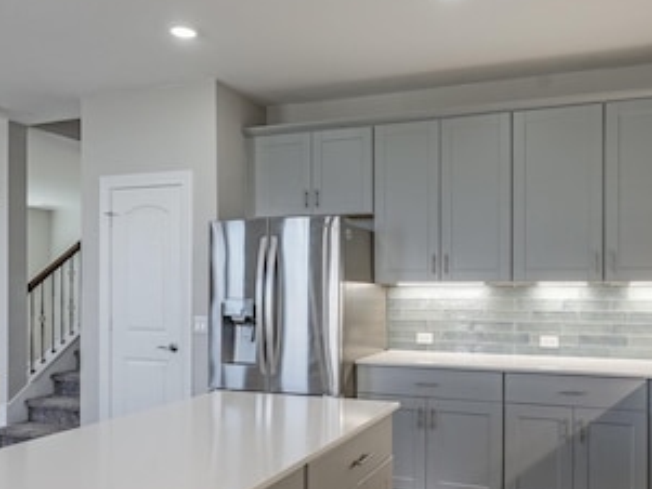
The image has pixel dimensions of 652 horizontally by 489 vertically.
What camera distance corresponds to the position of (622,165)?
3.32 m

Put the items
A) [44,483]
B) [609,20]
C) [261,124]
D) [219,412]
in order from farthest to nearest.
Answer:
[261,124] → [609,20] → [219,412] → [44,483]

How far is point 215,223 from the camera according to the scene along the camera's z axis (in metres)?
3.95

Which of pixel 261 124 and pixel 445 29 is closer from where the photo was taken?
pixel 445 29

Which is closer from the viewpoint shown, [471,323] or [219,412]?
[219,412]

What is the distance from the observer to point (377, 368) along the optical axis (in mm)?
3626

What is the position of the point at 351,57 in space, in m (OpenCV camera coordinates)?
(0.18, -1.09, 3.60)

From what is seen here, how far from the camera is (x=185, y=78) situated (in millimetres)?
4137

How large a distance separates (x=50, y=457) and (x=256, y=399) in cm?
90

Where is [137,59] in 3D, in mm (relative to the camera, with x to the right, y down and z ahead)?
(-1092, -1088, 3807)

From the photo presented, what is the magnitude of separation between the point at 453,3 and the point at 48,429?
4.32 m

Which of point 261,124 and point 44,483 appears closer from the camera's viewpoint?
point 44,483

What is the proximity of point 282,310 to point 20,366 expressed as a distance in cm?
275

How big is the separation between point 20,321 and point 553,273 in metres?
4.27

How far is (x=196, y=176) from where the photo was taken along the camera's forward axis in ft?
13.5

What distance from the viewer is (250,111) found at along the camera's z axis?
14.7 feet

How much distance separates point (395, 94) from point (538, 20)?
134cm

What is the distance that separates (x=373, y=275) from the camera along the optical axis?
12.9ft

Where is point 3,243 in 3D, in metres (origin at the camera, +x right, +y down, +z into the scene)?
(-2.57, 0.02, 5.18)

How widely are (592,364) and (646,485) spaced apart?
73 cm

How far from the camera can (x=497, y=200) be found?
3.63m

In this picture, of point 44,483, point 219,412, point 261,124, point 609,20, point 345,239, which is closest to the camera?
point 44,483

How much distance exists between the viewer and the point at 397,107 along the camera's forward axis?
4.19 metres
